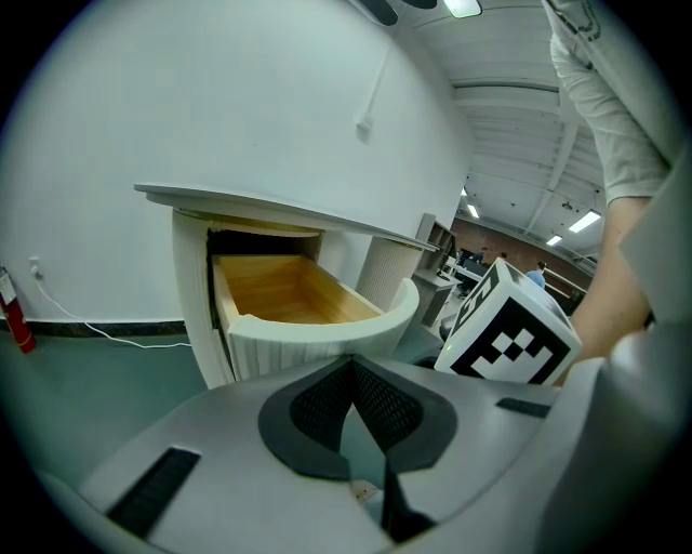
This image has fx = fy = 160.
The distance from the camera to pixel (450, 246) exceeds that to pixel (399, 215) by 52.9 cm.
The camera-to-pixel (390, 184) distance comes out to 104.7 cm.
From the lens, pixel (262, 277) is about 35.7 cm away.
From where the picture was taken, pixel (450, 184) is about 155.8 cm away.
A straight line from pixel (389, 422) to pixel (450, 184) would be 220.6 cm long.
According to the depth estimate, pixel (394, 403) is 6.8 cm from the camera.
